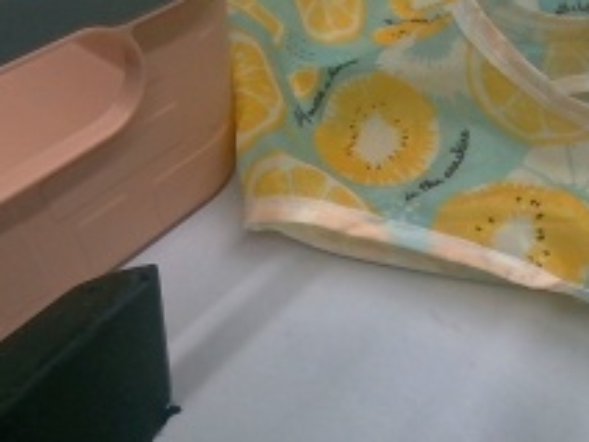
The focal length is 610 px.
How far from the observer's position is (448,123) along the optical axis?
0.21 metres

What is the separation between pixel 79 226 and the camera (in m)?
0.17

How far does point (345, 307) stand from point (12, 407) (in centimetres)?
12.2

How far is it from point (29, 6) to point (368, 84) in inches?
4.89

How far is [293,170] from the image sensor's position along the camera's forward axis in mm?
195

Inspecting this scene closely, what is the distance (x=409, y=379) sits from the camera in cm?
16.1

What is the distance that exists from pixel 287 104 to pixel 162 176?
0.06m

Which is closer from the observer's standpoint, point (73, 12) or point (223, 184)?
point (73, 12)

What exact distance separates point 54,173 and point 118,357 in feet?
0.26

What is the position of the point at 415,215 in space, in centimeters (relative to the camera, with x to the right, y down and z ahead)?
(3.9, -0.2, 19.0)

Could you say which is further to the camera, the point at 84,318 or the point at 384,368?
the point at 384,368

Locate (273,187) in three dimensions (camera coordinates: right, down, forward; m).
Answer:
(-0.006, -0.010, 0.191)

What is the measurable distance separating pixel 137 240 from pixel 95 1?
0.08 meters

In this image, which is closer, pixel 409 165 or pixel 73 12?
pixel 73 12

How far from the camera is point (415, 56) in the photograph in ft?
0.72

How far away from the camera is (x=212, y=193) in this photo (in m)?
0.20

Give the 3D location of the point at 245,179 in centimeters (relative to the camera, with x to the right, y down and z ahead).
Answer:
(-1.5, -1.3, 19.8)

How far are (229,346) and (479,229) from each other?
3.31 inches

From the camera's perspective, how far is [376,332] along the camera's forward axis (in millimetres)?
172

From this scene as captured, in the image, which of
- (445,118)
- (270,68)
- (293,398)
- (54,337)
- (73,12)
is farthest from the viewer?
(270,68)

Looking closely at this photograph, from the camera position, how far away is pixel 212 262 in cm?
19.2

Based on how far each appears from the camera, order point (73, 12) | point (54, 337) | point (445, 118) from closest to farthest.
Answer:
point (54, 337) → point (73, 12) → point (445, 118)

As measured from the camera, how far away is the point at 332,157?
0.20 metres
